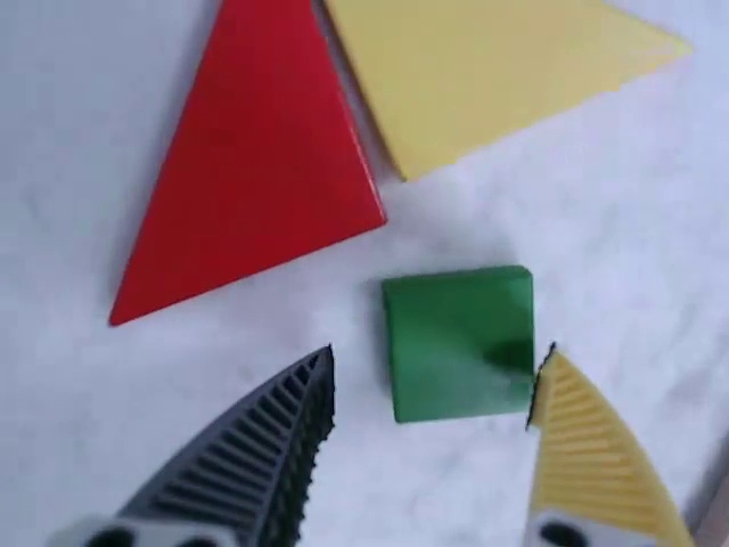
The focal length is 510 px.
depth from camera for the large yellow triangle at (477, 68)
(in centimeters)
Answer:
The camera is 11 centimeters from the large yellow triangle at (477, 68).
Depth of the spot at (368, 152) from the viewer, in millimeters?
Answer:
Somewhere near 119 millimeters.
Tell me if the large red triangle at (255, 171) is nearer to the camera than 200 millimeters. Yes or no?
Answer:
yes
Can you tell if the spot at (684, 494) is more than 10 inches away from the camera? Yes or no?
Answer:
no
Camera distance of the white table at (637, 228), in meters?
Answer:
0.13 meters from the camera.
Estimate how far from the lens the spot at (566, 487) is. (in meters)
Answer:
Somewhere near 0.08 meters.
